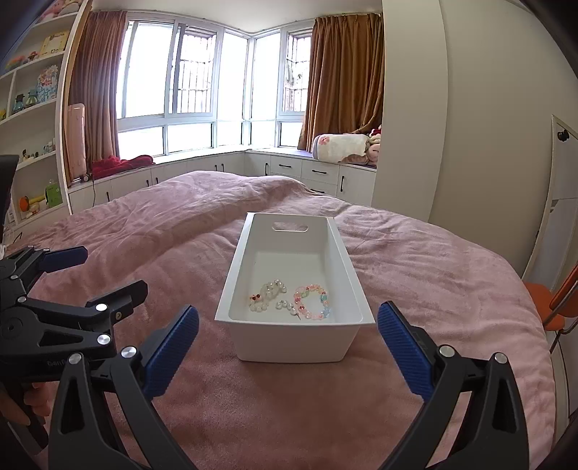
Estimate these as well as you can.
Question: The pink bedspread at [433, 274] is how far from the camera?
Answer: about 440 mm

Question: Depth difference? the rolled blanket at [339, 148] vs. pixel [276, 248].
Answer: about 1070 mm

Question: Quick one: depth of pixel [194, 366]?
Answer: about 254 mm

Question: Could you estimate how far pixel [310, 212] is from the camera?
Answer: about 718 mm

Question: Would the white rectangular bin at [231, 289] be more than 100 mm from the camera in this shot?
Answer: yep

